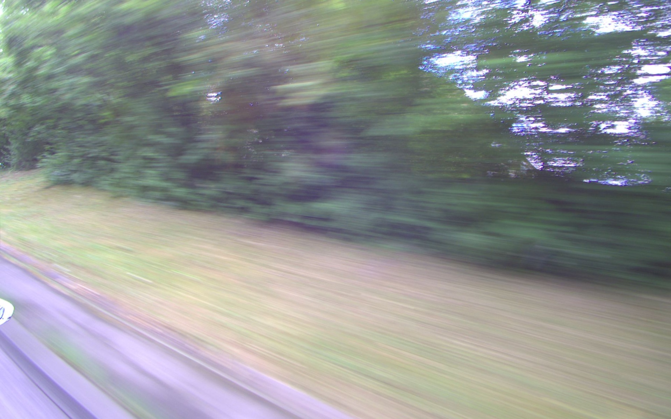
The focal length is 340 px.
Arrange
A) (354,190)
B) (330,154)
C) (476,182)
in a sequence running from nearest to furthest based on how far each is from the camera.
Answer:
(476,182) < (354,190) < (330,154)

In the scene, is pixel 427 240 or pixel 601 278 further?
pixel 427 240

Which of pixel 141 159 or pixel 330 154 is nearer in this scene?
pixel 330 154

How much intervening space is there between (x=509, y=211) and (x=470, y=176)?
33.4 inches

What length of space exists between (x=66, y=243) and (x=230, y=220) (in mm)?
3046

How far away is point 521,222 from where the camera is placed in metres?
3.88

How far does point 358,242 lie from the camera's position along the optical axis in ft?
17.4

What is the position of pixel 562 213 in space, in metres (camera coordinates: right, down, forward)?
(2.52, -0.06, 3.86)

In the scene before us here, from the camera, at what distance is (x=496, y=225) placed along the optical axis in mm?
4408

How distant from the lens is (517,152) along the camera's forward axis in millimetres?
3637

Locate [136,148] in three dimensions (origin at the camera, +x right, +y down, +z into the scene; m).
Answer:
(-5.09, -1.71, 8.76)

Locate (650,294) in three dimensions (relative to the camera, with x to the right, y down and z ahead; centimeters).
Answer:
(318, 74, 349)

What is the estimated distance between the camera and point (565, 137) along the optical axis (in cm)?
355

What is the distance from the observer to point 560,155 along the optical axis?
160 inches

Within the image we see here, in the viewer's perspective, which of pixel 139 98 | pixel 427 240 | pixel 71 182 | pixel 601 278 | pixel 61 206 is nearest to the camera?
pixel 601 278

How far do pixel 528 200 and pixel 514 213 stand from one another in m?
0.50

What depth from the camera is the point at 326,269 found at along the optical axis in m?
4.59

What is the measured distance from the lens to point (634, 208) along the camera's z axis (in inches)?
160

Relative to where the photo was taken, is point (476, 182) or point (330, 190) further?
point (330, 190)

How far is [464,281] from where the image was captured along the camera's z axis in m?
4.03

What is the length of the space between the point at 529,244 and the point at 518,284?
1.49 feet

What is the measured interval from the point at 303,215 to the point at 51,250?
15.0 ft

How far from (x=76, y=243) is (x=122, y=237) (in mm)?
760
